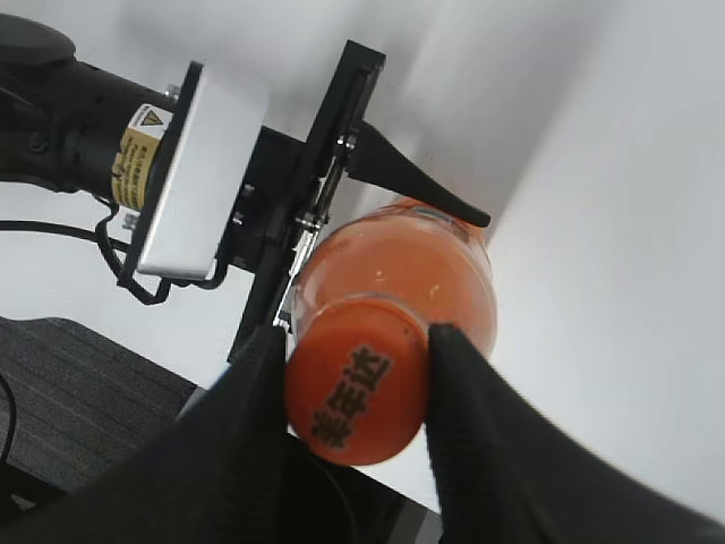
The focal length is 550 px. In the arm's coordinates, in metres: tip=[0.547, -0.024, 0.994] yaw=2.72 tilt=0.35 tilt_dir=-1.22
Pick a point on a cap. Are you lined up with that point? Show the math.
Cap: pixel (352, 396)
Going straight down, the gripper lands at: (359, 369)
Offset right in the image ≈ 0.004 m
Offset up in the image ≈ 0.002 m
Image right, in the arm's axes = (cos(yaw), sin(yaw)) = (cos(2.72), sin(2.72)) = (-0.912, 0.409)
Image up, in the arm's axes = (-sin(yaw), cos(yaw)) = (-0.409, -0.912)
Move = offset right × image right + offset up × image up = 0.004 × (-0.912, 0.409) + 0.002 × (-0.409, -0.912) = (-0.004, 0.000) m
Target = tip + move = (0.547, -0.024) + (-0.004, 0.000) = (0.543, -0.024) m
Distance to move = √((-0.004)² + 0.000²) = 0.004 m
Lined up (within 0.02 m)? 0.004 < 0.02, so yes
